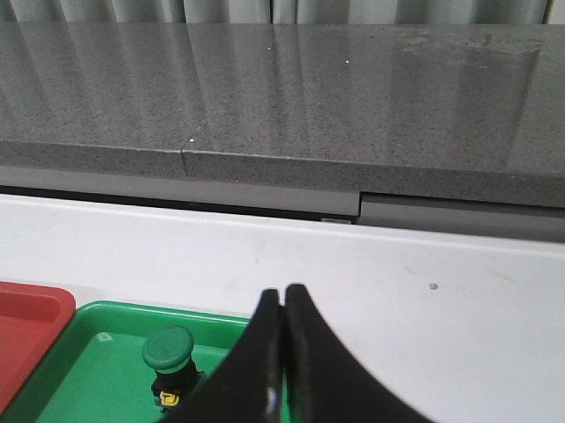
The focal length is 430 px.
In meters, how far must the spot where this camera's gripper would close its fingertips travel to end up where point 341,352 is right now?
0.037

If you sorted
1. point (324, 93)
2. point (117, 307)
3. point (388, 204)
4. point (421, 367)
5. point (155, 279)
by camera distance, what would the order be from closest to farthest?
point (421, 367)
point (117, 307)
point (155, 279)
point (388, 204)
point (324, 93)

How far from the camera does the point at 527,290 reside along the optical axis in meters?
0.463

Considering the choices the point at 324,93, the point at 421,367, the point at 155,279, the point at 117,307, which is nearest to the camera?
the point at 421,367

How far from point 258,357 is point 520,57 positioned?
84.7 cm

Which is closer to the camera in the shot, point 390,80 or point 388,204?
point 388,204

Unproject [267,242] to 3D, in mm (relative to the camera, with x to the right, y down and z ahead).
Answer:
(-16, 52, 541)

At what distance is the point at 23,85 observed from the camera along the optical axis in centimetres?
73.8

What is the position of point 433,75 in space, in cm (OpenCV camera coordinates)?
(24.8, -20.4, 70.9)

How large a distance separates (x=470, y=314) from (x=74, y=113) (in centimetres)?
58.4

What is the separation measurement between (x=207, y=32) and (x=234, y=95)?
1.177 ft

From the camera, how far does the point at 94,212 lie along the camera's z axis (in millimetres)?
607

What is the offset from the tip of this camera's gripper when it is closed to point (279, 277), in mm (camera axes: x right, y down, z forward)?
(-3, 54, 376)

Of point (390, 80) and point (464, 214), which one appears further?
point (390, 80)

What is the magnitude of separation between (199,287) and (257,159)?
165 millimetres

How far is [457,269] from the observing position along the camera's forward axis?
1.609 ft

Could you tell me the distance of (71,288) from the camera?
1.619ft

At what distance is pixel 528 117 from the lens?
1.882 feet

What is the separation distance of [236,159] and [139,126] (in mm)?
166

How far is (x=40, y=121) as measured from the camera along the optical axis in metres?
0.623

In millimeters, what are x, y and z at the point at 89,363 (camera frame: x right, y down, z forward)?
(-178, 152, 410)

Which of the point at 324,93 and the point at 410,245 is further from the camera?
the point at 324,93

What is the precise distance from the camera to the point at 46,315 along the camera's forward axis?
1.465 ft

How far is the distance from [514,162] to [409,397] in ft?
0.928

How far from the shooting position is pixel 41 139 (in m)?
0.579

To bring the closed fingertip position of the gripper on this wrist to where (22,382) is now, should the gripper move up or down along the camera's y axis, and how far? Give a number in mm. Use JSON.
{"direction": "down", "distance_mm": 117}

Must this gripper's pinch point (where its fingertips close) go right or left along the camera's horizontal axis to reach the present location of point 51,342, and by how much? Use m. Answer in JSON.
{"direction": "left", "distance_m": 0.208}
